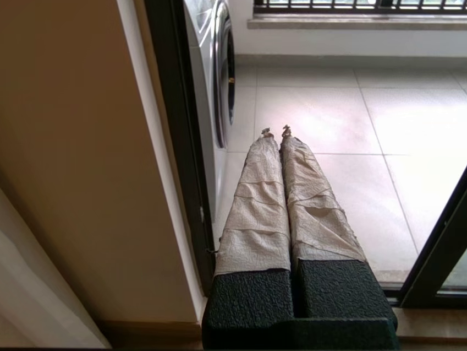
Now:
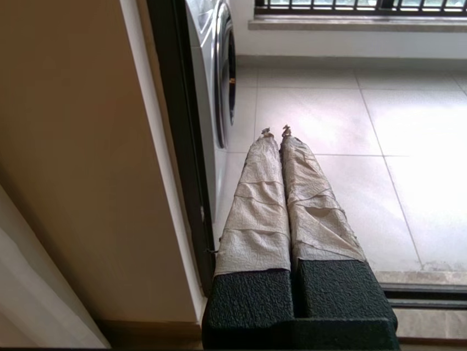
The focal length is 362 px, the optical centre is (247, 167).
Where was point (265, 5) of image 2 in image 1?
[265, 4]
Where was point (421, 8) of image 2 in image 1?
[421, 6]
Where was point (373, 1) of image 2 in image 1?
[372, 0]
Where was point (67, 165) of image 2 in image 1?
[65, 167]
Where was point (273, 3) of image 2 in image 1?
[272, 1]
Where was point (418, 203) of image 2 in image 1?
[419, 202]
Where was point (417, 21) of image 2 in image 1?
[417, 19]
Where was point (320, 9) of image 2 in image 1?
[320, 8]
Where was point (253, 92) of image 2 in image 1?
[253, 91]
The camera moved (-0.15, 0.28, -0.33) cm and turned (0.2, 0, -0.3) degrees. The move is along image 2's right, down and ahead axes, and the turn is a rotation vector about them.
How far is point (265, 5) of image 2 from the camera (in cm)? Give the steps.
In image 1: (265, 4)
Lens distortion: small
With the camera's turn undone = (265, 4) rotated by (-0.2, 0, 0.3) degrees = (266, 6)
Disparity in x = 266 - 265 = 1 px, too small to triangulate
Depth ~ 209.8 cm
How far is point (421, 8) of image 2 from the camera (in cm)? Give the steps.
In image 1: (421, 6)
Lens distortion: small
With the camera's turn undone = (421, 6) rotated by (-0.2, 0, 0.3) degrees = (422, 8)
Disparity in x = 422 - 421 = 1 px, too small to triangulate
Depth ~ 205.2 cm
